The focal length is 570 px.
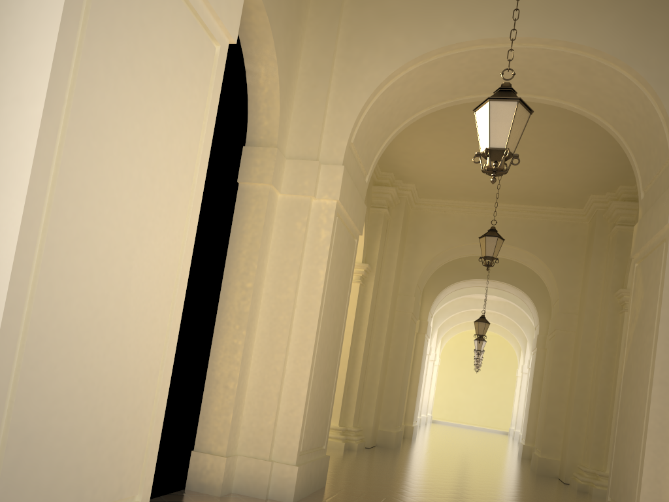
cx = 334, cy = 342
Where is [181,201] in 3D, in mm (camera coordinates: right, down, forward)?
(-940, -863, 3511)

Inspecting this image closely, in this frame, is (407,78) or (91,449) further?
(407,78)

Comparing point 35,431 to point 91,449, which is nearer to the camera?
point 35,431

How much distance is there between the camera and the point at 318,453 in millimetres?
7537

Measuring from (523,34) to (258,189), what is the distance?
3.49 meters

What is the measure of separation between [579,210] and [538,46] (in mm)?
8335

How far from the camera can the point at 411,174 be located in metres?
13.6

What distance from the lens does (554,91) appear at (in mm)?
7396

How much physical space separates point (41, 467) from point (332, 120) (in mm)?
5562

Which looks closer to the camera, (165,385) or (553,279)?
(165,385)

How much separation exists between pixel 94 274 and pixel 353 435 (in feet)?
35.9

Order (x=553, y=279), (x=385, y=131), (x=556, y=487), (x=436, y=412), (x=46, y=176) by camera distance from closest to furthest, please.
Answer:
(x=46, y=176) → (x=385, y=131) → (x=556, y=487) → (x=553, y=279) → (x=436, y=412)

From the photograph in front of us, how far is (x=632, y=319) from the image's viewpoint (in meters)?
6.94

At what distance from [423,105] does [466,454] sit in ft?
36.2

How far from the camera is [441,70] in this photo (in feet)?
23.5

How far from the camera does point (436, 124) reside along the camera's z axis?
35.8ft

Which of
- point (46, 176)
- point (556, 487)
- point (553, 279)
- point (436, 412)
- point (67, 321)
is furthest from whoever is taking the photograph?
point (436, 412)

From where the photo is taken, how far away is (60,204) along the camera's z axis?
2.55 m

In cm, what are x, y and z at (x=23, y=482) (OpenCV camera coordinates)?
(-139, 62, 255)

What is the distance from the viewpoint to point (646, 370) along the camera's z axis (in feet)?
20.0

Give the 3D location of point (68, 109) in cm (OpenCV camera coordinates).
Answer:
(-118, -103, 254)

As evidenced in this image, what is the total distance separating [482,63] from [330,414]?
16.1 ft

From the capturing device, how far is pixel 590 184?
12596 mm
